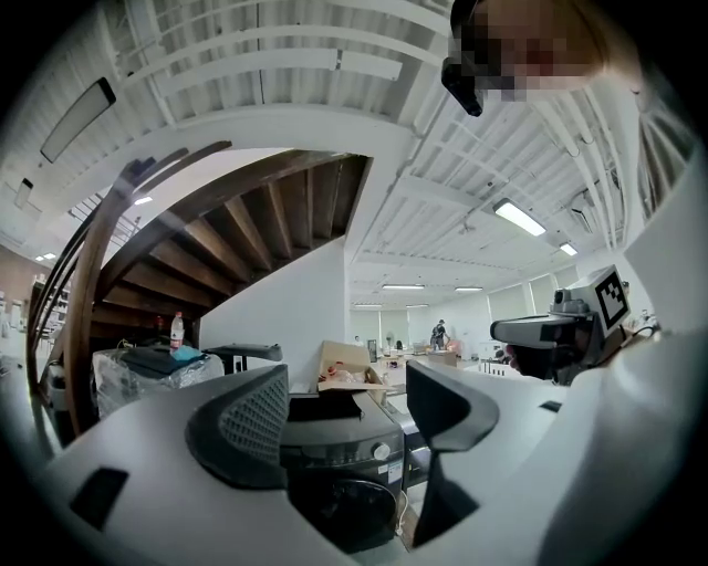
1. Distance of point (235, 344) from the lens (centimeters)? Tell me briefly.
Close to 145 cm.
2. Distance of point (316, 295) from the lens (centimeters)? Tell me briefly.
Close to 195 cm.
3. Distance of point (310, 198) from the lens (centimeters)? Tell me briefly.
Close to 123 cm.
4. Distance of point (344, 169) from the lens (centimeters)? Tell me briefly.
Close to 124 cm.
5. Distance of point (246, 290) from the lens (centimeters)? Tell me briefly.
Close to 175 cm.
